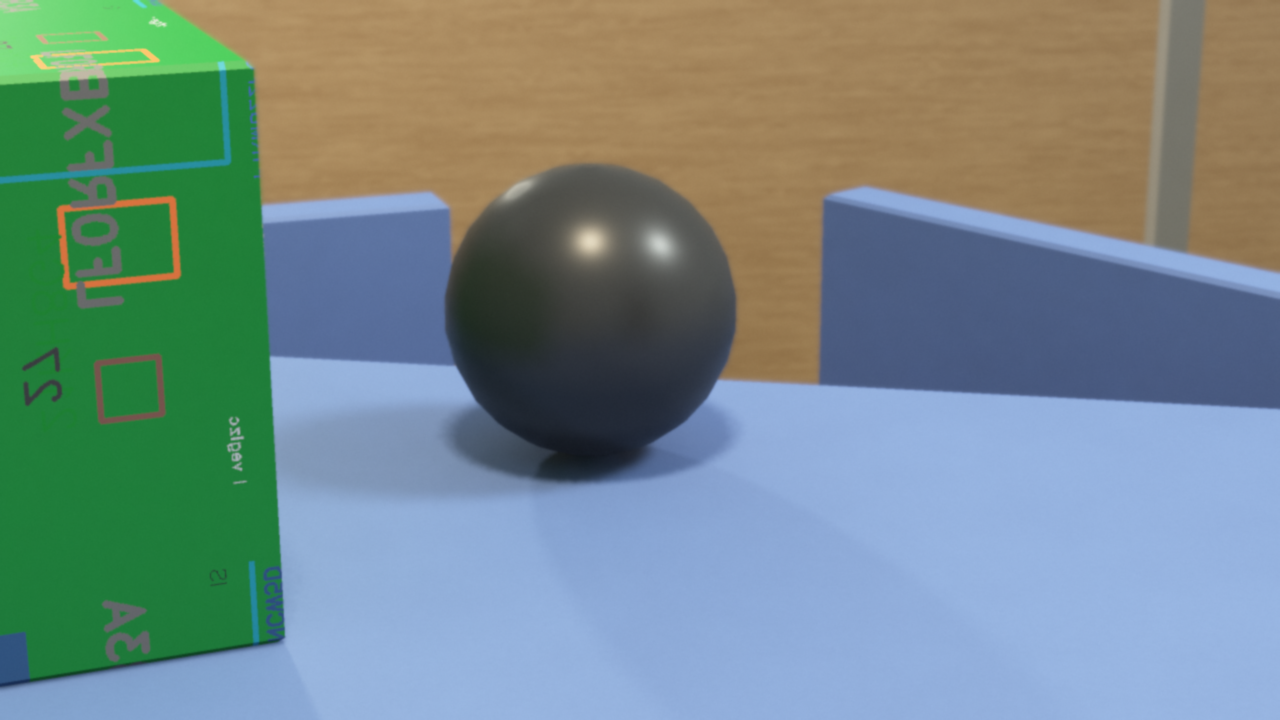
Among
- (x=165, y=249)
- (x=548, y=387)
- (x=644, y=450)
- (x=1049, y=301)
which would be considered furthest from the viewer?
(x=1049, y=301)

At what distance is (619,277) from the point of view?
0.30m

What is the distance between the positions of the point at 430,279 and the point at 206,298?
242 millimetres

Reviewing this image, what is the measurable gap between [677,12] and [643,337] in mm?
4047

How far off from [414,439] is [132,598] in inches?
3.34

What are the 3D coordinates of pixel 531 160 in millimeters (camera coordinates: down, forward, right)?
(-396, 4333, -216)

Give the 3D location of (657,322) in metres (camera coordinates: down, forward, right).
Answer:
(-0.005, 0.301, 0.002)

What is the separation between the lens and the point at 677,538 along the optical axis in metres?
0.29

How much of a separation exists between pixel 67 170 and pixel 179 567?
48 mm

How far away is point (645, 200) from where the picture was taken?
30.7 centimetres

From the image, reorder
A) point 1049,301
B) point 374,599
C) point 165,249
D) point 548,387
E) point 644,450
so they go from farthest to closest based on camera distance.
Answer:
point 1049,301 > point 644,450 > point 548,387 > point 374,599 > point 165,249

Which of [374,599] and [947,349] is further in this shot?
[947,349]

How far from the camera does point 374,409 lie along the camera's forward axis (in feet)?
1.13

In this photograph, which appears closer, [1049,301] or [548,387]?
[548,387]

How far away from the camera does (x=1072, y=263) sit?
44.3cm

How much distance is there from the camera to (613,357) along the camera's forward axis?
0.984 feet

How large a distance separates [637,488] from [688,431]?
0.03m

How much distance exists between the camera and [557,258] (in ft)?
0.98

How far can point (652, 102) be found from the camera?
170.64 inches

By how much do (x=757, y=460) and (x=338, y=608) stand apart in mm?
77

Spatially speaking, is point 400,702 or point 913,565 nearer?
point 400,702

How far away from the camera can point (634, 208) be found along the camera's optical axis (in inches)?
12.00

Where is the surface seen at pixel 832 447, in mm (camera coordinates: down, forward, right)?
(13, 326, 29)
